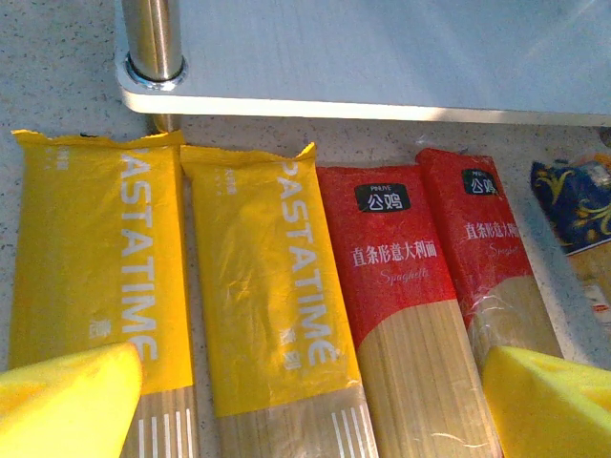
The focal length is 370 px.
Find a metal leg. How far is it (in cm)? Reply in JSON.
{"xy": [156, 61], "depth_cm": 17.9}
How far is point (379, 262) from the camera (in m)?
0.237
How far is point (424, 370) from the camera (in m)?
0.221
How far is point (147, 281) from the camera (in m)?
0.194
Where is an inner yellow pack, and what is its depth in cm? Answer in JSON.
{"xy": [281, 348], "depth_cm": 20.3}
